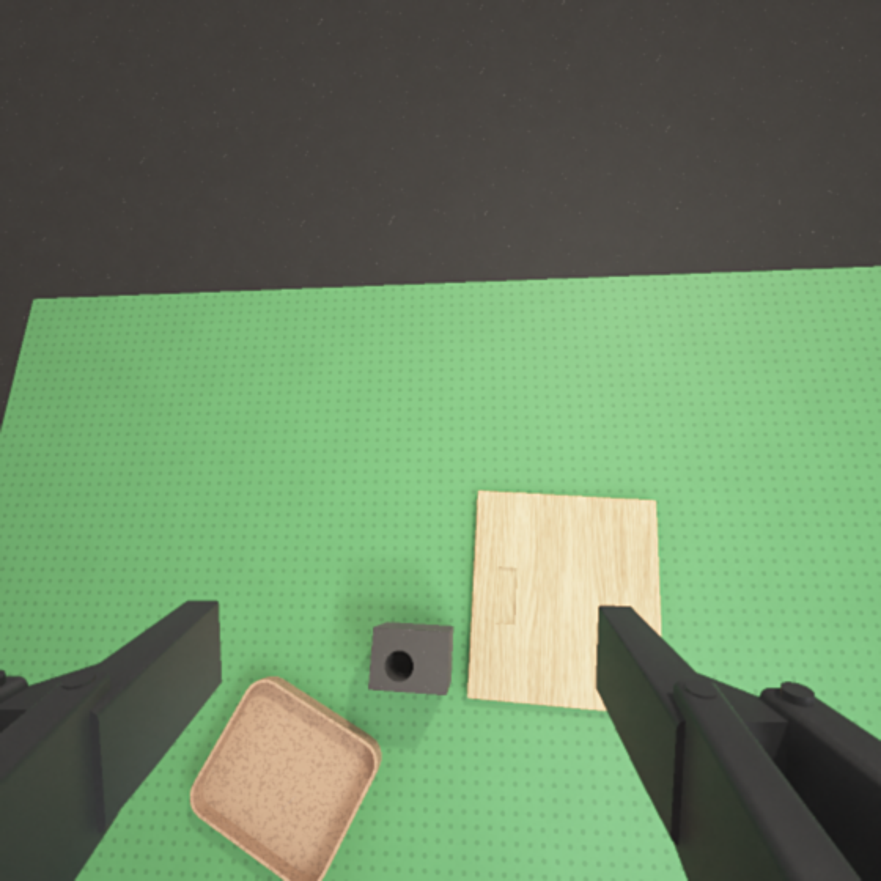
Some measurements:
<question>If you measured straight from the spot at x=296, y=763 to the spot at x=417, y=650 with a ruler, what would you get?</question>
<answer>6.4 in.</answer>
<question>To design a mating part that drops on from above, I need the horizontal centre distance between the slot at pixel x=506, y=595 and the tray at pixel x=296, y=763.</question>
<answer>9.5 in.</answer>
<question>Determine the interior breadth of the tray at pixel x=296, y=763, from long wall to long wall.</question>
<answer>4.5 in.</answer>
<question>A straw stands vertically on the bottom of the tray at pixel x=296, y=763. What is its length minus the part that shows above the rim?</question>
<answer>0.6 in.</answer>
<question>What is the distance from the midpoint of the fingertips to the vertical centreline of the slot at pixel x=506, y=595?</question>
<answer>1.6 in.</answer>
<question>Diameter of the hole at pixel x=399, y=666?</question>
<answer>0.9 in.</answer>
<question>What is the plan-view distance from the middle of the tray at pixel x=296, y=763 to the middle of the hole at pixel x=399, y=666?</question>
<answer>5.5 in.</answer>
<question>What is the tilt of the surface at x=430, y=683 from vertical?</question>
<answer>90 degrees.</answer>
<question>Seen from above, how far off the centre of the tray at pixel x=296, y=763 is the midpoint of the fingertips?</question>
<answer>8.3 in.</answer>
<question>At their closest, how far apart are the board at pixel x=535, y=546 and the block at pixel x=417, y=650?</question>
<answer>0.6 in.</answer>
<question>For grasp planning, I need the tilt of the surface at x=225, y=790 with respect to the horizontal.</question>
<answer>0 degrees.</answer>
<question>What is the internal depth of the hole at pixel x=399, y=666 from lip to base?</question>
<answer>1.5 in.</answer>
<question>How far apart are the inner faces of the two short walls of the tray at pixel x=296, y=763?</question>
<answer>5.0 in.</answer>
